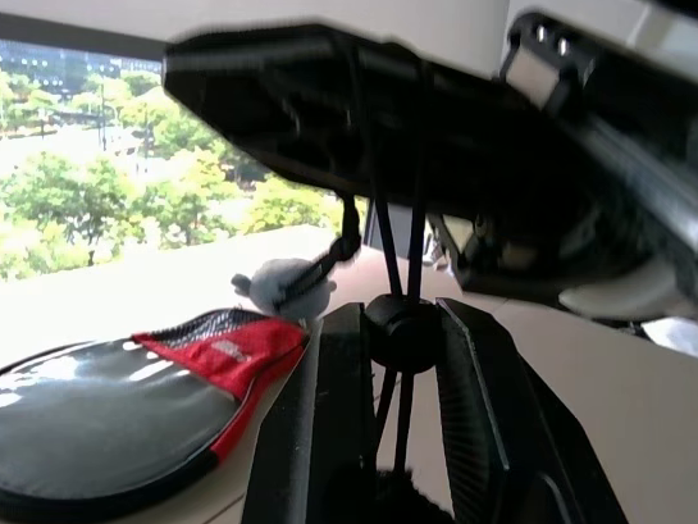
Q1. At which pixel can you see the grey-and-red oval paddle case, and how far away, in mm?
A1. (x=92, y=415), 331 mm

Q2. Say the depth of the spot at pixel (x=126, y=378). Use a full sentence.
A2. The spot at pixel (x=126, y=378) appears at a camera distance of 372 mm.

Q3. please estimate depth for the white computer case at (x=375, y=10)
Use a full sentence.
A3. I'd need a view that shows the white computer case, and this one doesn't.

